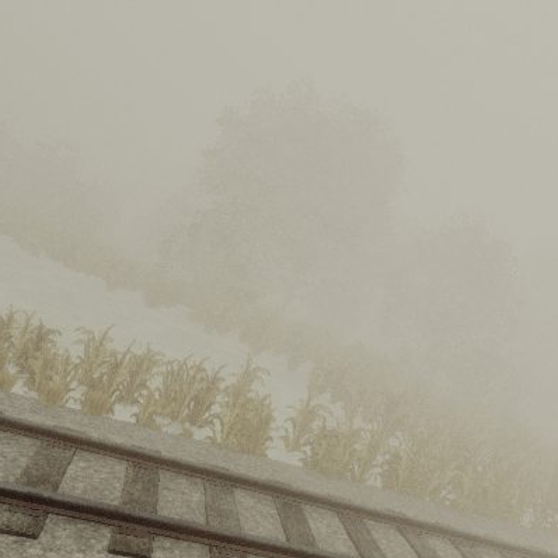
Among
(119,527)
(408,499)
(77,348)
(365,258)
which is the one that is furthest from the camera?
(365,258)

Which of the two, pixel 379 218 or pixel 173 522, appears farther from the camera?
pixel 379 218

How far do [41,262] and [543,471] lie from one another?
25.5m

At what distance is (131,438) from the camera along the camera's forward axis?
7856mm

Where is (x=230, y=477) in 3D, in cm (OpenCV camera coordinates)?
(-79, 325, 715)

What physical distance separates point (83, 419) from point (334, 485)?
510 centimetres

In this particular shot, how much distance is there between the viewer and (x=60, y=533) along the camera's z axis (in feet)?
15.9

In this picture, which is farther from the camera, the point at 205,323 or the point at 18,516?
the point at 205,323

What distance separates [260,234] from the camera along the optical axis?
98.9 ft

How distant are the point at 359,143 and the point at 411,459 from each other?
66.0 feet

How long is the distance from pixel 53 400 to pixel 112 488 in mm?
2747

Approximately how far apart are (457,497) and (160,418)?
723 centimetres

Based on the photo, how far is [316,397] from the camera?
1821 cm

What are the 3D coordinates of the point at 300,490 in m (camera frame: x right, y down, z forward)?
(0.37, 3.62, 7.46)

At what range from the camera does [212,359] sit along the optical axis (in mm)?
18415

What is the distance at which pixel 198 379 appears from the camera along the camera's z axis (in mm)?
10542

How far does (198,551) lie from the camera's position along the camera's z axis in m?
5.38

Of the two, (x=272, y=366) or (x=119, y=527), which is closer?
(x=119, y=527)

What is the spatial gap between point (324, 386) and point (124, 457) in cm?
1232

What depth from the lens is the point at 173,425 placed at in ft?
34.5

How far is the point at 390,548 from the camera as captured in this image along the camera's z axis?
7121mm

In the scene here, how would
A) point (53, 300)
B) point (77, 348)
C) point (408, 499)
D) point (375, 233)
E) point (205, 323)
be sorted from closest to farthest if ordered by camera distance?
point (408, 499), point (77, 348), point (53, 300), point (205, 323), point (375, 233)
